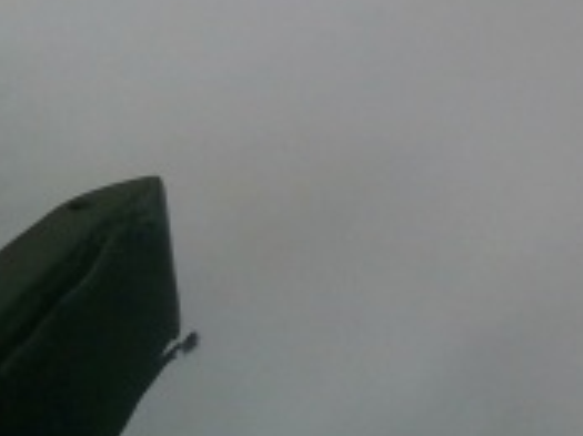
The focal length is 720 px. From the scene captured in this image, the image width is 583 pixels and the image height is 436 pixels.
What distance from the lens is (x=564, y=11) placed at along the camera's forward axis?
0.269 m

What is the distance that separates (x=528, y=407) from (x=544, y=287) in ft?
0.116

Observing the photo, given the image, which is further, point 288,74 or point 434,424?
point 288,74

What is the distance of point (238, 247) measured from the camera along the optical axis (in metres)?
0.216

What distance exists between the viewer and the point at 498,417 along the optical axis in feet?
0.557

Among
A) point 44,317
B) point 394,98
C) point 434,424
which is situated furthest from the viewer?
point 394,98

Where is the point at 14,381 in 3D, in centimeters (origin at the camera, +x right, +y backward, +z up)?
(-2.4, -7.1, -1.4)

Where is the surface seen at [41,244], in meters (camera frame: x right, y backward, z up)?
(-0.026, -0.084, -0.003)

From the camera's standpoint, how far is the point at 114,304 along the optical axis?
0.087 metres

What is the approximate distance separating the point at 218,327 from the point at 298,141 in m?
0.071

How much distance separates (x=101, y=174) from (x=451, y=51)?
12.9 cm

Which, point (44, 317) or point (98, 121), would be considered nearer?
point (44, 317)

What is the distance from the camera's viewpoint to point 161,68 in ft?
0.906

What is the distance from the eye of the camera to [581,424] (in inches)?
6.48

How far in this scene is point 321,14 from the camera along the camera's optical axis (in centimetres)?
28.7

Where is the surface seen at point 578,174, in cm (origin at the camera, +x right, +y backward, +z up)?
(8.9, -21.4, 1.3)

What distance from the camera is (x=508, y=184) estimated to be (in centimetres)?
21.6

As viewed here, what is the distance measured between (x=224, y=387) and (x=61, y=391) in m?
0.113

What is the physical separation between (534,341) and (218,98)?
0.459ft

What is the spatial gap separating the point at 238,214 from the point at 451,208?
0.064 metres

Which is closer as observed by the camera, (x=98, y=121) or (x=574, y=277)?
(x=574, y=277)

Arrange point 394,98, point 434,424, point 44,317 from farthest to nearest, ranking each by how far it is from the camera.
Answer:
point 394,98 → point 434,424 → point 44,317

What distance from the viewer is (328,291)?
20.1 centimetres
